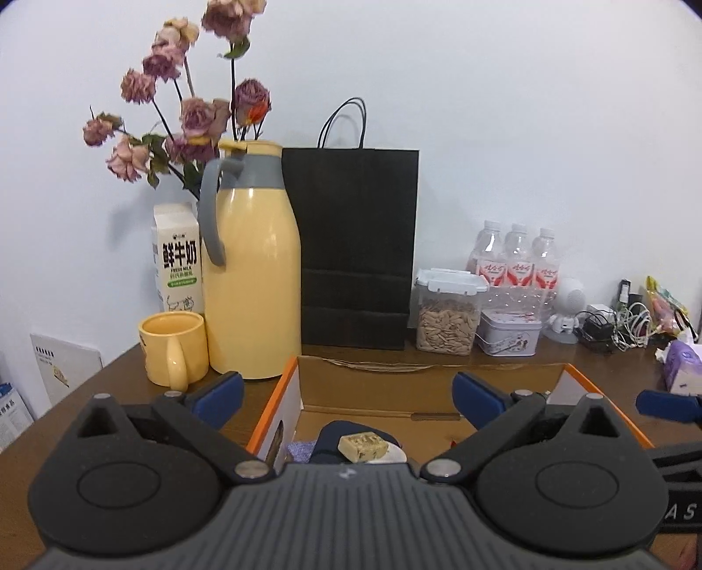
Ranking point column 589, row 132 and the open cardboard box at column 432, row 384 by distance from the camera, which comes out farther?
point column 589, row 132
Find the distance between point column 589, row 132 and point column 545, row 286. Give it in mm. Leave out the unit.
385
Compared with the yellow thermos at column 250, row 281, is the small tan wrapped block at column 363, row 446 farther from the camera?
no
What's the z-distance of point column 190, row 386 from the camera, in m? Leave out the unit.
0.384
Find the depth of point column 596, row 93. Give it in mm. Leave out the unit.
491
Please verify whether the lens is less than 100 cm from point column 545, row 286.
yes
